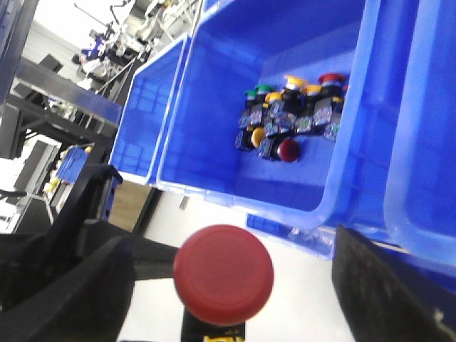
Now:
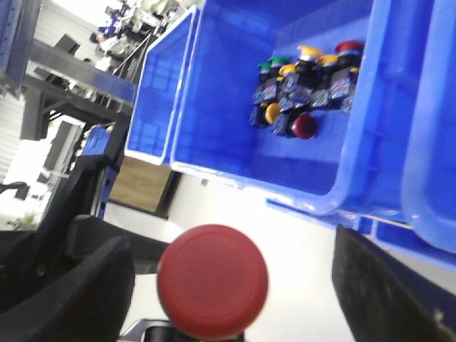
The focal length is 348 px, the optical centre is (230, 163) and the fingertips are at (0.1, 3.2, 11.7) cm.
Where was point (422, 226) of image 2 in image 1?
[402, 236]
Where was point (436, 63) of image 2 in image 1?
[413, 93]
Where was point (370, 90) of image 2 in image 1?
[354, 115]
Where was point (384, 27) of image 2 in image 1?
[368, 59]
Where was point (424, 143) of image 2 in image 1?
[405, 161]
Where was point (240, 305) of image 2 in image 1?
[249, 294]
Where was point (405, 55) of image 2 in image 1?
[386, 86]
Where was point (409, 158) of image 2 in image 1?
[390, 176]
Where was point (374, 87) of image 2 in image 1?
[358, 112]
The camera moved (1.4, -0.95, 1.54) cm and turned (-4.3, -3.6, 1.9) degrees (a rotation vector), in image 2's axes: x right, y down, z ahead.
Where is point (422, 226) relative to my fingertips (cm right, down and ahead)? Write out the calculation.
In image 1: (402, 236)
Lens distortion: small
Corrected for the turn = (402, 236) rotated by (4.3, 3.6, -1.9) degrees = (430, 205)
Parallax in y = 205 - 226 = -21 px
Pixels from centre = 205 - 163 = 42 px
Depth = (focal length × move down - pixels from centre × move ahead) / parallax = (348 × (-0.95) - 42 × 1.54) / (-21) = (-330.6 - 64.68) / (-21) = -395.28 / (-21) = 18.8 cm
Right of the camera = (x - centre x) × depth / focal length = (422 - 230) × 18.8 / 348 = 10.4 cm
Down from the camera = (y - centre y) × depth / focal length = (226 - 163) × 18.8 / 348 = 3.4 cm
Offset = (right, down, depth) - fingertips = (10.4, 3.4, 18.8) - (0.1, 3.2, 11.7) = (10.3, 0.2, 7.1) cm
Would closing now pinch that exact spot? no
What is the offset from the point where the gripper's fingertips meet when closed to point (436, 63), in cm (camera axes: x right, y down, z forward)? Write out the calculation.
In image 1: (413, 93)
Lens distortion: small
Corrected for the turn = (413, 93) rotated by (4.3, 3.6, -1.9) degrees = (443, 55)
Parallax in y = 55 - 63 = -8 px, too small to triangulate
Depth by eye ≈ 20.5 cm
Right of the camera ≈ 12.0 cm
Down from the camera ≈ -5.8 cm
Offset = (right, down, depth) - fingertips = (12.0, -5.8, 20.5) - (0.1, 3.2, 11.7) = (11.9, -9.0, 8.8) cm
Would closing now pinch that exact spot? no
